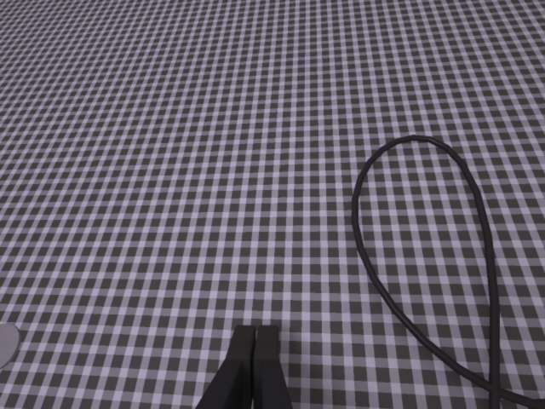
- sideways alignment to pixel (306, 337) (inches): right: 1
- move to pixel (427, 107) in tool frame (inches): right: 5 / up: 5 / forward: 3
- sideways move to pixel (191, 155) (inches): left: 2
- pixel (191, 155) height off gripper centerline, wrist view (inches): up: 4
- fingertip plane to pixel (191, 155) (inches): 3
